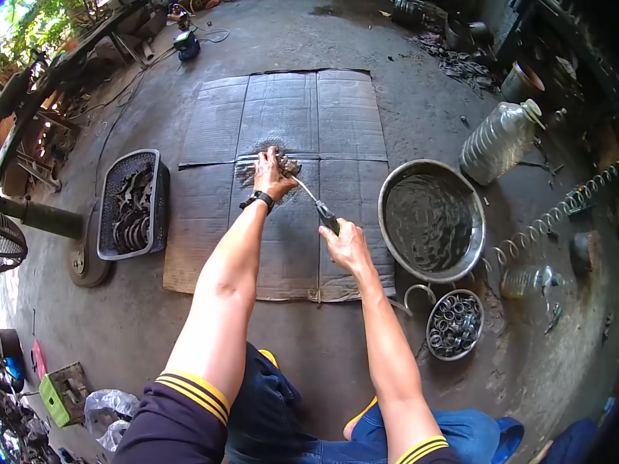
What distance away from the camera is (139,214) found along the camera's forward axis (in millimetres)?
627

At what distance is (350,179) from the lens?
64.0cm

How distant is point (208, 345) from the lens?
19.0 centimetres

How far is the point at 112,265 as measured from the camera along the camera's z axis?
0.595m

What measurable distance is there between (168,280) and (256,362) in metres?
0.480

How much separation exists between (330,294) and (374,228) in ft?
0.676

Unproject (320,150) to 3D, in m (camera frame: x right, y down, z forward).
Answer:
(0.035, -0.236, 0.663)

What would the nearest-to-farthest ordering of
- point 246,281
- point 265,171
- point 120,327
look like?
1. point 246,281
2. point 265,171
3. point 120,327

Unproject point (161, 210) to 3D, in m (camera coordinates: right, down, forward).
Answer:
(-0.428, -0.063, 0.591)

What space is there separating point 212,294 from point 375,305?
0.803ft

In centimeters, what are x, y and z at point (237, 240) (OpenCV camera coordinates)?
(-10.1, 1.2, 32.2)

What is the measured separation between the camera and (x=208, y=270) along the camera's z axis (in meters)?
0.273

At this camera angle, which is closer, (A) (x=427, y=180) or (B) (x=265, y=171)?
(B) (x=265, y=171)

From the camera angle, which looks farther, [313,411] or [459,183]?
[459,183]

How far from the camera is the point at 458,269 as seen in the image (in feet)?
1.753

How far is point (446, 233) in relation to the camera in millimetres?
568

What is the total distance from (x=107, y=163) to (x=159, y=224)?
49.0 centimetres

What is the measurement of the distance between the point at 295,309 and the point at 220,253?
0.339 meters

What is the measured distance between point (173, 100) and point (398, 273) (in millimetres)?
1017

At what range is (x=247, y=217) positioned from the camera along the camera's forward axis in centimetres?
38.7

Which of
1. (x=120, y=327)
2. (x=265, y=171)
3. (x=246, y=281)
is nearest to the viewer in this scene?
(x=246, y=281)

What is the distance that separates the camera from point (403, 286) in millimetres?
576

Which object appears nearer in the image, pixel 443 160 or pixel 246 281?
pixel 246 281
